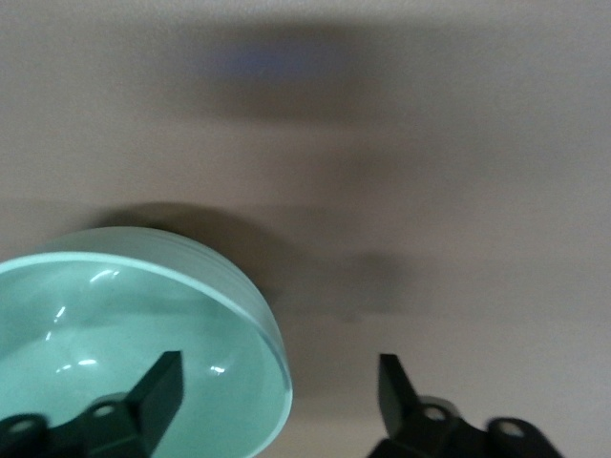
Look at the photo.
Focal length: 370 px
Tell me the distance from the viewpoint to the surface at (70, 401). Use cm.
18.0 cm
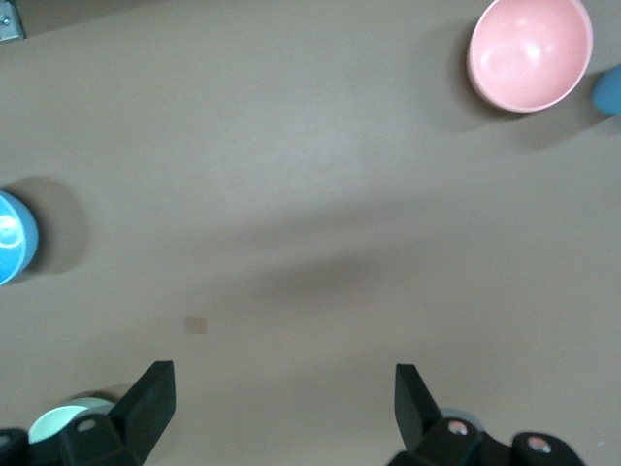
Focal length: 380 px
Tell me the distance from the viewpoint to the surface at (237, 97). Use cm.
48.4 cm
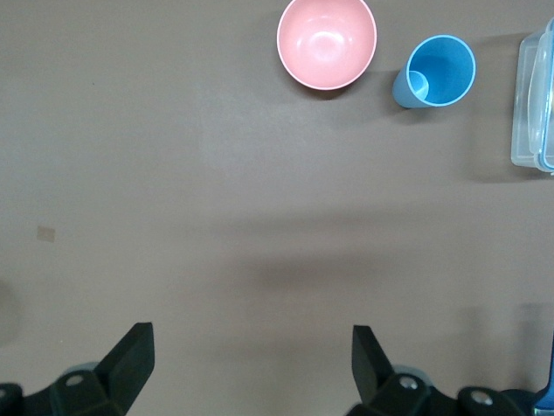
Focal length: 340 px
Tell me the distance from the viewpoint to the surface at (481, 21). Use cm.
49.5 cm
